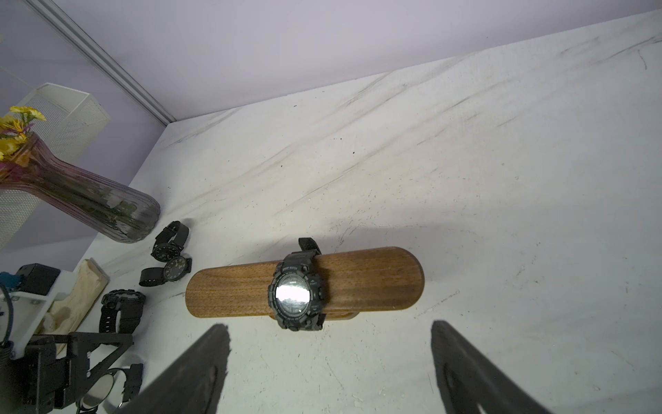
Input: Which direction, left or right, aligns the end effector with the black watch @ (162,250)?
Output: The black watch @ (162,250) lies to the gripper's left.
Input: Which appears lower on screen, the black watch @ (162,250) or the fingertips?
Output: In the photo, the fingertips appear lower than the black watch @ (162,250).
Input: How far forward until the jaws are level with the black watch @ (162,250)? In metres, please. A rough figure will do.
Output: The remaining forward travel before the fingers are even with the black watch @ (162,250) is 0.26 metres.
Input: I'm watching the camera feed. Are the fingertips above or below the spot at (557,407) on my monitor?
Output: In the image, the fingertips are above the spot at (557,407).
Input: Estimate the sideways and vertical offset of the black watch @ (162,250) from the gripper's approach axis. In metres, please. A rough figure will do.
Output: The alignment correction needed for the black watch @ (162,250) in the gripper's frame is 0.29 metres to the left and 0.16 metres down.
